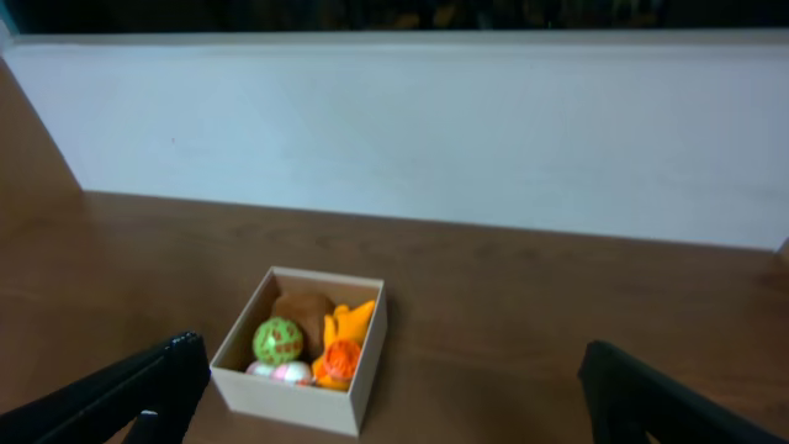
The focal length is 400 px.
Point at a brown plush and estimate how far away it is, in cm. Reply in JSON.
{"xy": [302, 307], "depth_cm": 59.1}
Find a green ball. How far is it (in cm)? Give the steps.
Position in the image: (277, 341)
Opposite edges: (253, 341), (302, 341)
Apparent span = 302 − 253 = 49 px
Real span ≈ 6.4 cm
Distance from the camera = focal length × real span ÷ apparent span = 400 × 6.4 ÷ 49 = 52.2 cm
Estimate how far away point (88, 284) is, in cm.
77.6
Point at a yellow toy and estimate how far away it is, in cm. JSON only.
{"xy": [347, 327], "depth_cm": 58.0}
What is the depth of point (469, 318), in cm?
66.4
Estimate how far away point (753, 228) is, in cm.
73.9
